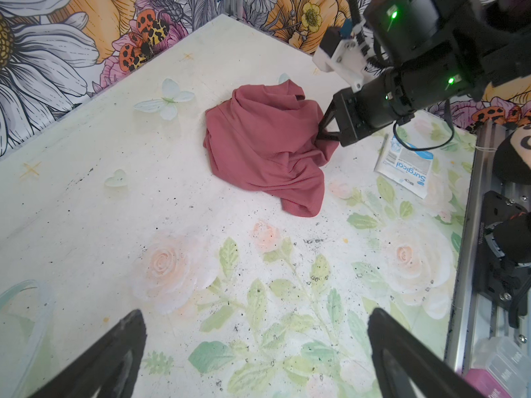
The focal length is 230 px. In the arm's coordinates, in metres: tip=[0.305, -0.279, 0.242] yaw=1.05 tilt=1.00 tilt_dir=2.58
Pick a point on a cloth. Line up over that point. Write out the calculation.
Cloth: at (267, 154)
Where the gripper would land: (245, 334)
Error right in the picture ≈ 0.028 m
Error up in the picture ≈ 0.237 m
Picture right, in the arm's axes = (cos(yaw), sin(yaw)) = (cos(1.05), sin(1.05)) = (0.498, 0.867)
Picture up, in the arm's axes = (-sin(yaw), cos(yaw)) = (-0.867, 0.498)
Move = error right × picture right + error up × picture up = 0.028 × (0.498, 0.867) + 0.237 × (-0.867, 0.498) = (-0.192, 0.142) m
Goal = tip + move = (0.305, -0.279) + (-0.192, 0.142) = (0.113, -0.137) m
Distance to move = √((-0.192)² + 0.142²) = 0.239 m
Already lined up (within 0.02 m)? 0.239 ≥ 0.02, so no
